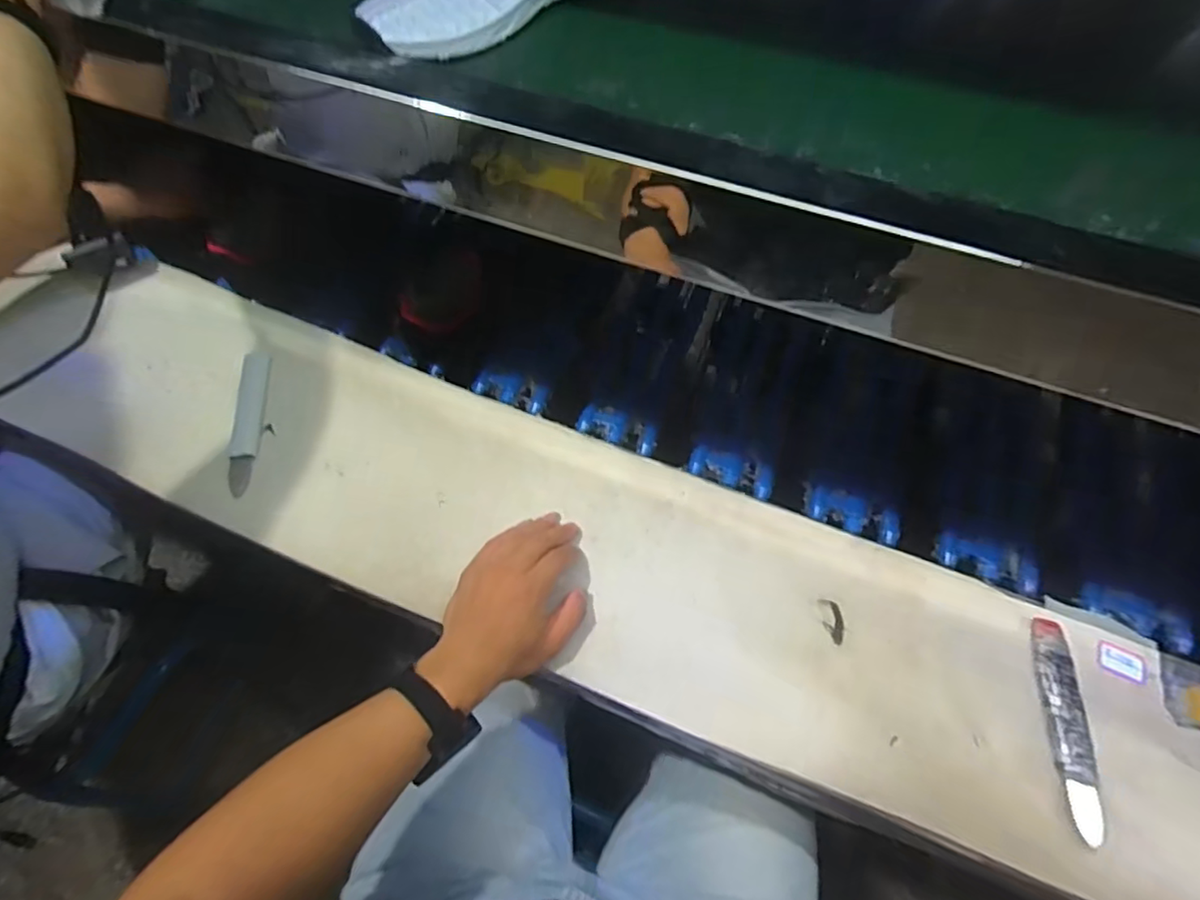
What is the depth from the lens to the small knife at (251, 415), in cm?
64.3
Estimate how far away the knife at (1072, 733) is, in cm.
48.8
